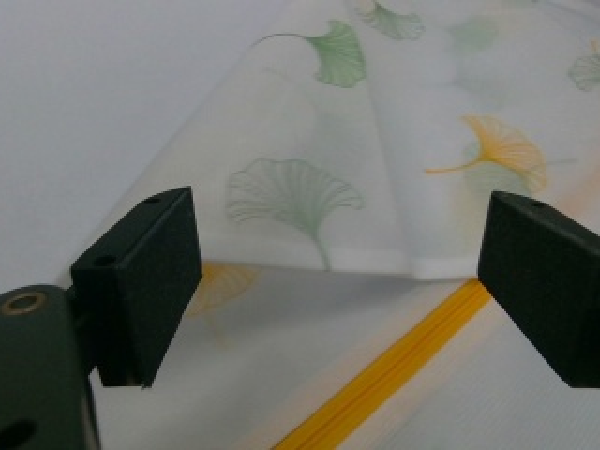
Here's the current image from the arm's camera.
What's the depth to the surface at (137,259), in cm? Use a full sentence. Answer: The surface at (137,259) has a depth from the camera of 7.6cm.
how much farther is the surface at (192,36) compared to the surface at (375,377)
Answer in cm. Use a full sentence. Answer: Relative to the camera, the surface at (192,36) is deeper than the surface at (375,377) by 13.1cm.
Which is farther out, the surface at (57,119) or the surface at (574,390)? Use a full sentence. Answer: Comparing the surface at (57,119) with the surface at (574,390), the object at greater depth is the surface at (57,119).
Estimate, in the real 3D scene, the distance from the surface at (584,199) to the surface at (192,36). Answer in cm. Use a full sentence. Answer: As the crow flies, the surface at (584,199) to the surface at (192,36) is 25.0cm.
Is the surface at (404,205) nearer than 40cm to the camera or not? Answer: yep
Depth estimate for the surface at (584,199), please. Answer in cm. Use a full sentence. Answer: The distance between the camera and the surface at (584,199) comes out to 18.5cm.
